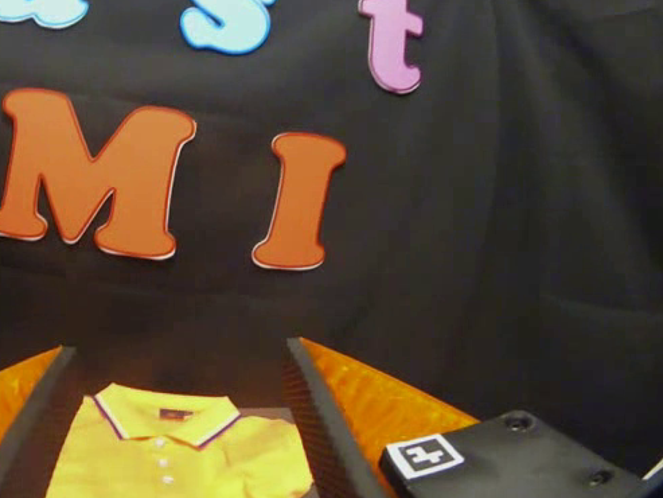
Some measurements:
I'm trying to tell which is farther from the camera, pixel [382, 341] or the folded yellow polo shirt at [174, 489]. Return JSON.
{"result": "pixel [382, 341]"}
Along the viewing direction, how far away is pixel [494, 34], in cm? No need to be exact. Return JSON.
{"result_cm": 130}
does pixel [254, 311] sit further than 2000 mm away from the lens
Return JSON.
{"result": false}
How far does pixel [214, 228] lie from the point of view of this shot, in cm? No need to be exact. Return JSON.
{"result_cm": 90}
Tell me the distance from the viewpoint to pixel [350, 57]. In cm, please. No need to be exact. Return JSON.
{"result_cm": 102}
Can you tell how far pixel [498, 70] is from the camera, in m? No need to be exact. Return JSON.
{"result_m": 1.30}
